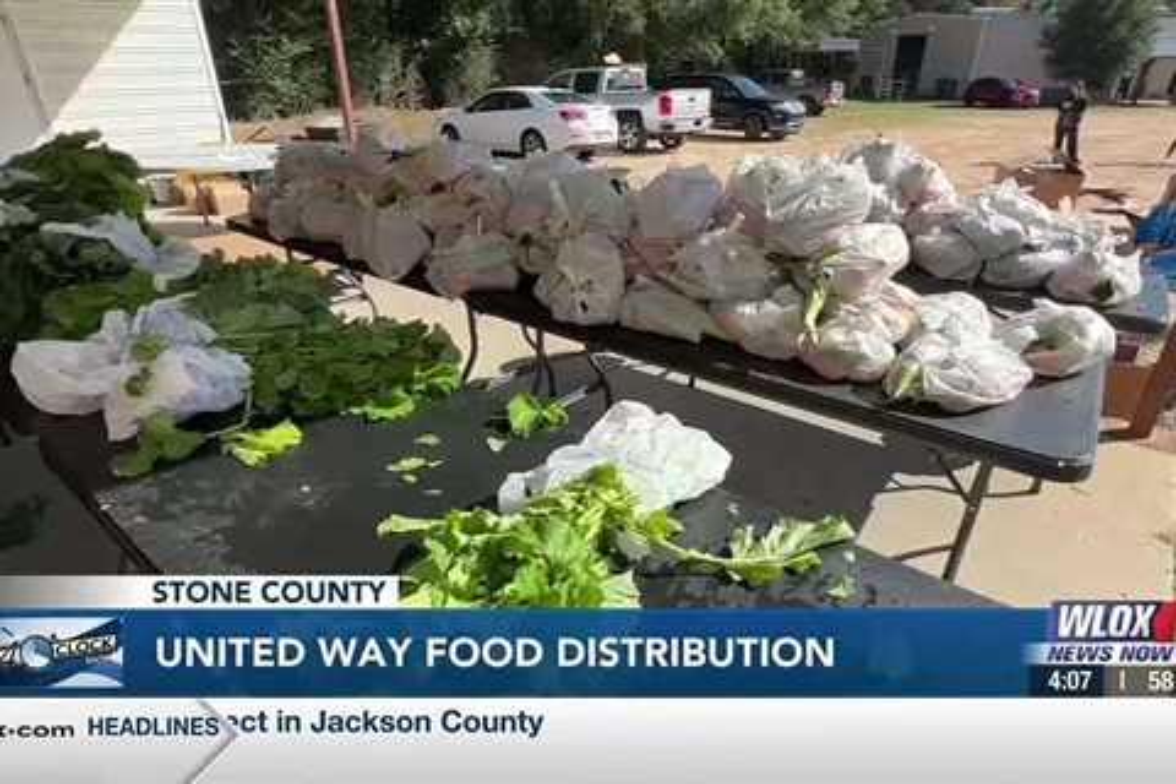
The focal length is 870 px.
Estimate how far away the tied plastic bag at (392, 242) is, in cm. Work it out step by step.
Endpoints: (357, 216), (421, 262)
Real span ~ 27.8 cm
Apparent span = sqrt((421 - 357)**2 + (262 - 216)**2) = 79 px
Distance = focal length * real span / apparent span = 870 * 27.8 / 79 = 306.2 cm
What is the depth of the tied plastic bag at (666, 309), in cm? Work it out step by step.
Endpoints: (625, 293), (713, 330)
Real span ~ 25.6 cm
Apparent span = sqrt((713 - 625)**2 + (330 - 293)**2) = 95 px
Distance = focal length * real span / apparent span = 870 * 25.6 / 95 = 234.4 cm
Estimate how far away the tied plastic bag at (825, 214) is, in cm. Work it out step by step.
Endpoints: (764, 243), (867, 174)
Real span ~ 29.1 cm
Apparent span = sqrt((867 - 764)**2 + (243 - 174)**2) = 124 px
Distance = focal length * real span / apparent span = 870 * 29.1 / 124 = 204.2 cm
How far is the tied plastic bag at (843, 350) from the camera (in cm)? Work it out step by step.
Endpoints: (801, 352), (896, 351)
Real span ~ 21.6 cm
Apparent span = sqrt((896 - 801)**2 + (352 - 351)**2) = 95 px
Distance = focal length * real span / apparent span = 870 * 21.6 / 95 = 197.8 cm
